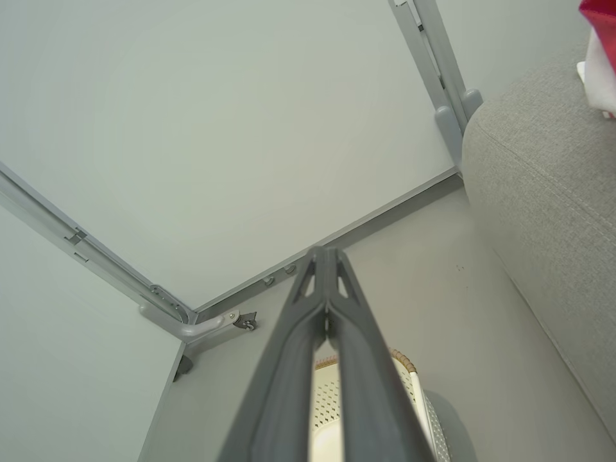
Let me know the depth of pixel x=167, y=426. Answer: Around 0.861 meters.
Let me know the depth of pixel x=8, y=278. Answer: Around 0.640 meters.
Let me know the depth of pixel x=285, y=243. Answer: Around 0.915 meters.
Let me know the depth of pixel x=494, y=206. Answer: Around 0.365 meters.
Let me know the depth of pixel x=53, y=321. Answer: Around 0.677 meters.
